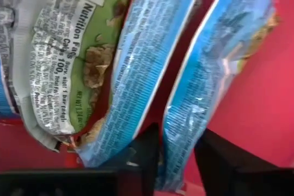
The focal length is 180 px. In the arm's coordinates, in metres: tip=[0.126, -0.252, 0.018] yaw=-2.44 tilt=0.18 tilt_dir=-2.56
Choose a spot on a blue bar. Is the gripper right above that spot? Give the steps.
Blue bar: at (202, 82)
Spot straight below the gripper: (176, 130)
Gap right in the image ≈ 0.005 m
Gap up in the image ≈ 0.037 m
Image right, in the arm's axes = (cos(yaw), sin(yaw)) = (cos(-2.44), sin(-2.44)) = (-0.764, -0.645)
Image up, in the arm's axes = (-sin(yaw), cos(yaw)) = (0.645, -0.764)
Move = gap right · image right + gap up · image up = 0.005 · (-0.764, -0.645) + 0.037 · (0.645, -0.764) = (0.020, -0.031) m
Goal = tip + move = (0.126, -0.252) + (0.020, -0.031) = (0.146, -0.283) m
Distance to move = √(0.020² + (-0.031)²) = 0.037 m
Lined up (within 0.02 m)? 0.037 ≥ 0.02, so no
